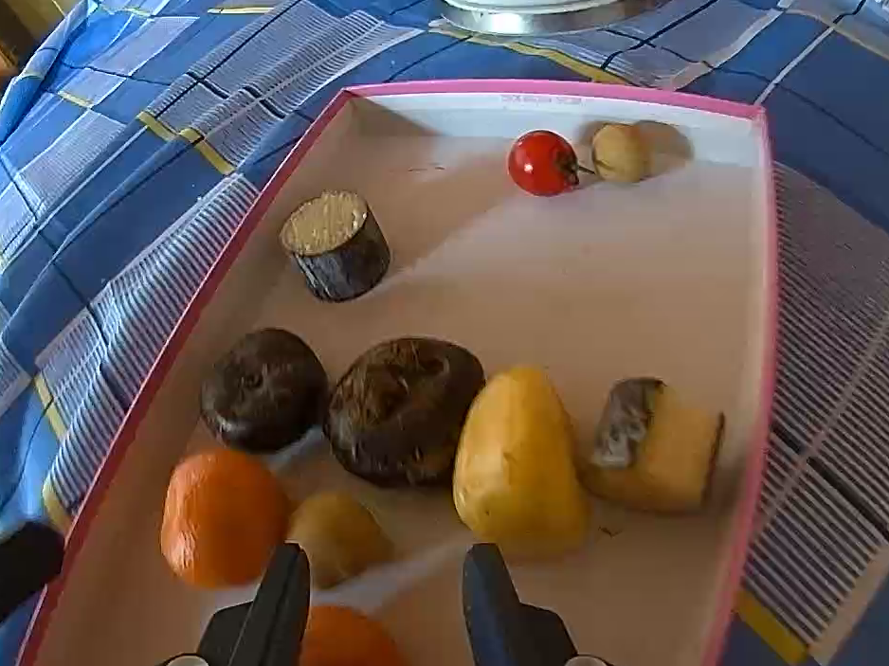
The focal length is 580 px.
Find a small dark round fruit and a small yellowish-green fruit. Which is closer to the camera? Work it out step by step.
Small dark round fruit: pixel (264, 401), depth ≈ 17.5 cm
Small yellowish-green fruit: pixel (335, 533), depth ≈ 15.0 cm
Comparison: 15.0 < 17.5
Closer to the camera: small yellowish-green fruit
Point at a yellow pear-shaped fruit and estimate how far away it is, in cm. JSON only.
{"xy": [516, 462], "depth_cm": 13.1}
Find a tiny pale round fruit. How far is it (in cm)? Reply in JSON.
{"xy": [620, 152], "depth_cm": 18.5}
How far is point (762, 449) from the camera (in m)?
0.12
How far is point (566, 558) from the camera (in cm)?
14.8
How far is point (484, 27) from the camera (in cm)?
28.8
